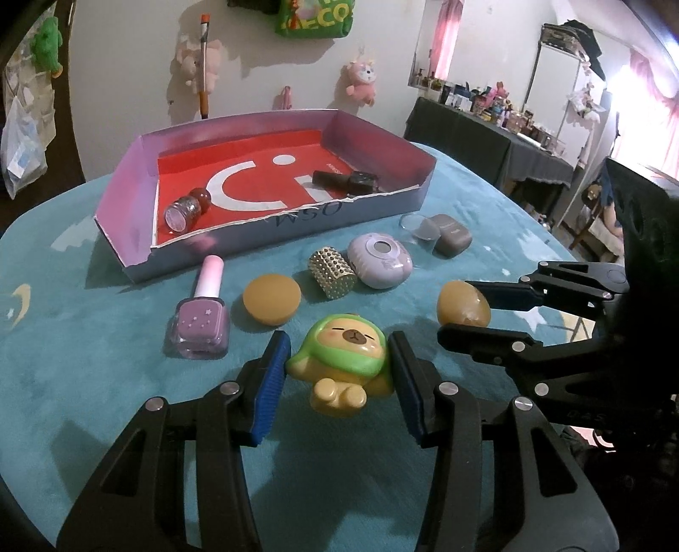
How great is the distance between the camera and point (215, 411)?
64mm

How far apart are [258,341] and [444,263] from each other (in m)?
0.180

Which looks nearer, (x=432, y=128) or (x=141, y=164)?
(x=141, y=164)

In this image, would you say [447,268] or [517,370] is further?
[447,268]

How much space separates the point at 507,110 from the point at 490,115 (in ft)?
0.865

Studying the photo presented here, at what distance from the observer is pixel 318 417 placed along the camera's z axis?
0.423 feet

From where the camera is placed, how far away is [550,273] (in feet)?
0.463

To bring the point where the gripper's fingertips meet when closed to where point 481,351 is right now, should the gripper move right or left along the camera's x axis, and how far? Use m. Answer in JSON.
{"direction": "right", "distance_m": 0.076}

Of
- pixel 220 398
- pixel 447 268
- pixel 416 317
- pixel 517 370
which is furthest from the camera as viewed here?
pixel 447 268

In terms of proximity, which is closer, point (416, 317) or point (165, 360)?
point (165, 360)

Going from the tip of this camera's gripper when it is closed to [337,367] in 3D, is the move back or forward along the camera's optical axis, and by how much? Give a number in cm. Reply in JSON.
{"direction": "back", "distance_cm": 3.5}

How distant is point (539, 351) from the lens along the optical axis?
0.092 metres

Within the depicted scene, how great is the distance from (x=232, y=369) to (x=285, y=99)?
1205 millimetres

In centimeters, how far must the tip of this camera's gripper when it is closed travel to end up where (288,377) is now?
4.2

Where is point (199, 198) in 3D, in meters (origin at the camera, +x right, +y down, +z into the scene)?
(-0.134, -0.071, 0.225)

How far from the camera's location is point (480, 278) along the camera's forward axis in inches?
8.98

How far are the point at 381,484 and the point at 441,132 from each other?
1.479 meters

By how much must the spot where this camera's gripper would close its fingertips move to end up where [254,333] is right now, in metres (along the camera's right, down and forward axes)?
(-0.053, 0.006, 0.030)

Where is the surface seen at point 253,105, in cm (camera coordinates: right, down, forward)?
(-38.4, -76.0, 99.2)

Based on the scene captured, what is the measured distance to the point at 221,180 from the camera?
292 mm

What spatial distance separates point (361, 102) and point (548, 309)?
4.382ft

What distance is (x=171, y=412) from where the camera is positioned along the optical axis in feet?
0.211

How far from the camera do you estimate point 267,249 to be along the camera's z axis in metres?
0.217

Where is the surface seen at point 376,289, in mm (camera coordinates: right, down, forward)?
(30, 15, 202)

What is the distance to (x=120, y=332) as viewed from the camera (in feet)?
0.452

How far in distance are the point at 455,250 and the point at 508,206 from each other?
0.800 ft

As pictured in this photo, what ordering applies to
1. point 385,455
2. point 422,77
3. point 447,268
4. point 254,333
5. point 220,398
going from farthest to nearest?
point 422,77, point 447,268, point 254,333, point 385,455, point 220,398
